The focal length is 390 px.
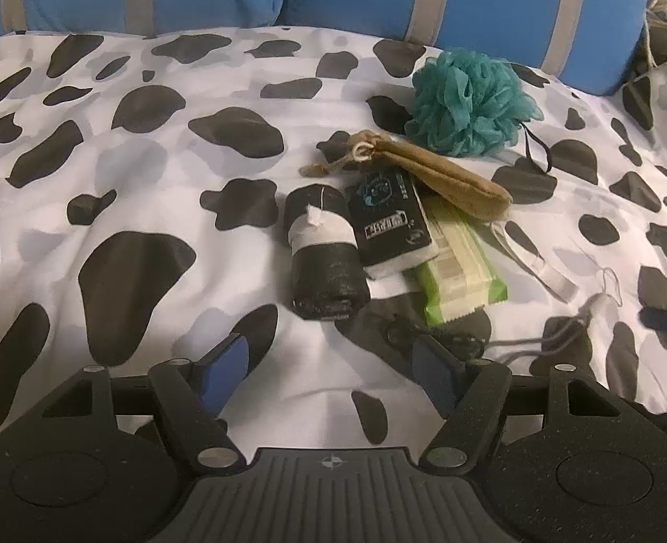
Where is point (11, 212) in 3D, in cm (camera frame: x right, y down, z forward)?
(-26.1, -4.4, 23.2)

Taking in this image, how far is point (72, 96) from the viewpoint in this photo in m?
0.341

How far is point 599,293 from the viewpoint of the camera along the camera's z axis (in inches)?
10.96

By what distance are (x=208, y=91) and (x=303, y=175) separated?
13.4 centimetres

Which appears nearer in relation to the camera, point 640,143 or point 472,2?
point 472,2

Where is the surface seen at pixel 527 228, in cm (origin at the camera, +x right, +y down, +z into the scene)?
(17.1, -3.6, 31.0)

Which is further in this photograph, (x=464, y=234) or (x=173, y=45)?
(x=173, y=45)

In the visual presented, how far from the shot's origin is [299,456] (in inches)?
2.50

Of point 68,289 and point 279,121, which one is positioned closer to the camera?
point 68,289

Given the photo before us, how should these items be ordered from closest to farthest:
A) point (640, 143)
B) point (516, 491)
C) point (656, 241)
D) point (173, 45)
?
point (516, 491) → point (656, 241) → point (173, 45) → point (640, 143)

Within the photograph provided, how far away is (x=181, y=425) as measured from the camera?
0.071 m

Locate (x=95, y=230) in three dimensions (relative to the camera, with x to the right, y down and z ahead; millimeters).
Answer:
(-167, -27, 234)

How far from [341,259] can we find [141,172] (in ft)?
0.575

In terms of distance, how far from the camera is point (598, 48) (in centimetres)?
43.7

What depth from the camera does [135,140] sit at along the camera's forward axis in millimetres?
285

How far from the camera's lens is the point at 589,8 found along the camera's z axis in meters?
0.391

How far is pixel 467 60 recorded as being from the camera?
0.985ft

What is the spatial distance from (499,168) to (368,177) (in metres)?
0.152

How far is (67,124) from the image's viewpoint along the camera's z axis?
27.6cm

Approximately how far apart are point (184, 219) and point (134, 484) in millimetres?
231

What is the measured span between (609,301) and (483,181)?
0.563ft

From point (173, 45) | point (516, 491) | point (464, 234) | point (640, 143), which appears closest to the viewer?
point (516, 491)

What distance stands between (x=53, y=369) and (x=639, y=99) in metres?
0.806
